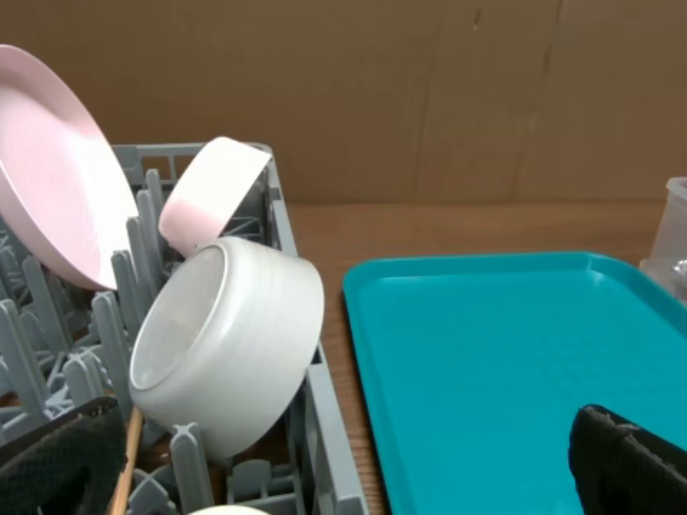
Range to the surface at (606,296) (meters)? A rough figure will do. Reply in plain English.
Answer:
The surface at (606,296) appears at a camera distance of 0.44 m.
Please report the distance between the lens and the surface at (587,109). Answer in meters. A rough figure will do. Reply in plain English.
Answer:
The surface at (587,109) is at a depth of 0.59 m.
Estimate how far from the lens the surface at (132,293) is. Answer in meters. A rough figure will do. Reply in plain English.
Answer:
The distance from the camera to the surface at (132,293) comes out to 0.32 m.
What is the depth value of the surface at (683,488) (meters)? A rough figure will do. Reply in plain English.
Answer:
The depth of the surface at (683,488) is 0.06 m.
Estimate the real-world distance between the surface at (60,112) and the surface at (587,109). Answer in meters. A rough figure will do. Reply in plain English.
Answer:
The vector from the surface at (60,112) to the surface at (587,109) has a length of 0.59 m.
